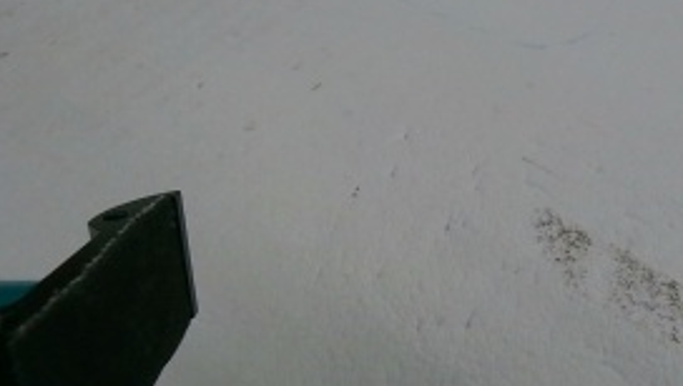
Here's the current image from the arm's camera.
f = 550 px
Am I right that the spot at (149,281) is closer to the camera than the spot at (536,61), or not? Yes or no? Yes.
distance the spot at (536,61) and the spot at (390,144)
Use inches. Approximately 3.3 inches.
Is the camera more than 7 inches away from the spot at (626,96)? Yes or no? Yes.
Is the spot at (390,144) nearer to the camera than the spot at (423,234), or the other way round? The spot at (423,234).
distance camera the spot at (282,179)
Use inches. Approximately 7.2 inches.
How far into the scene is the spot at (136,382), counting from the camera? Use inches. Approximately 3.1 inches.
